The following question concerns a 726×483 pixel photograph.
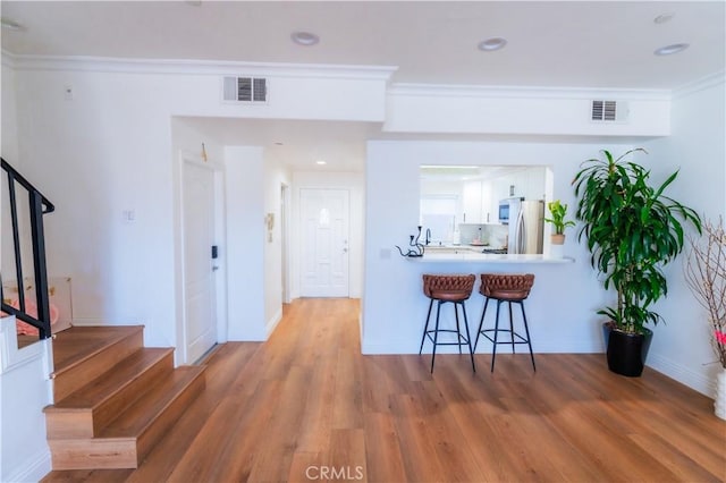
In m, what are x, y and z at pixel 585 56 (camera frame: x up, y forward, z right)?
(1.37, 2.51, 1.65)

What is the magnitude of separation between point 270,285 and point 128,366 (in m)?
2.01

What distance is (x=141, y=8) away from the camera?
1.99 m

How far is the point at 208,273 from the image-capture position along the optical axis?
11.9ft

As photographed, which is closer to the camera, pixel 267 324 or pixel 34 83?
pixel 34 83

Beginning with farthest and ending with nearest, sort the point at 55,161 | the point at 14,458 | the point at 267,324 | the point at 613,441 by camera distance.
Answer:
1. the point at 267,324
2. the point at 55,161
3. the point at 613,441
4. the point at 14,458

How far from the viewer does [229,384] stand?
116 inches

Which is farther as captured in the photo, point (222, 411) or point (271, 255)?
point (271, 255)

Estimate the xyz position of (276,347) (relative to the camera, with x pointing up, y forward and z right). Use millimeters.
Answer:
(-1200, 3848, -982)

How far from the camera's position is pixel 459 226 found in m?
7.22

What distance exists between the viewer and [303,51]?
8.13ft

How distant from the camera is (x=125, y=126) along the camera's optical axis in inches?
107

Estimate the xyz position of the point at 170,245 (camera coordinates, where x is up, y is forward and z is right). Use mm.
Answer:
(-33, 2795, -1580)

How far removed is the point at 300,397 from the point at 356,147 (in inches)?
105

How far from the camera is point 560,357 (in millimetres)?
3611

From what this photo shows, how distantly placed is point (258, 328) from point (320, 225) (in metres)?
2.64

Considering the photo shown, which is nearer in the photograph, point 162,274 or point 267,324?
point 162,274

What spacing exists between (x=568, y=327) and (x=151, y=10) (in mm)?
4557

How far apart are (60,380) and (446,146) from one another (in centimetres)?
361

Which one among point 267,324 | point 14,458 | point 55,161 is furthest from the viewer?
point 267,324

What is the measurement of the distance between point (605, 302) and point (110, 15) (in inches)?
195

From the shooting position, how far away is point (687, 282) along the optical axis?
3.08 meters

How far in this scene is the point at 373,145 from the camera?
356 cm
